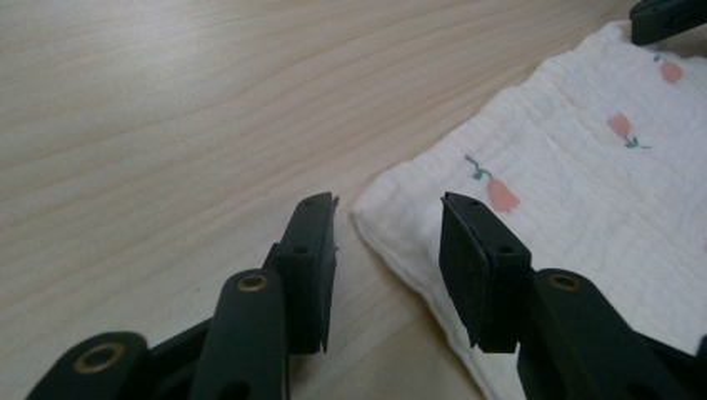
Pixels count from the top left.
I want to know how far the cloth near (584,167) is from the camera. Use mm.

It's 164mm away.

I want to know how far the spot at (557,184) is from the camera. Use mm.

It's 153mm away.

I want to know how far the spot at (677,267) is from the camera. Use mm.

It's 146mm away.

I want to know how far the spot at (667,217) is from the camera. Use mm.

It's 161mm away.

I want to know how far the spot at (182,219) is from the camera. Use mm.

It's 104mm away.

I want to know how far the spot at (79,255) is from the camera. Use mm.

It's 92mm away.

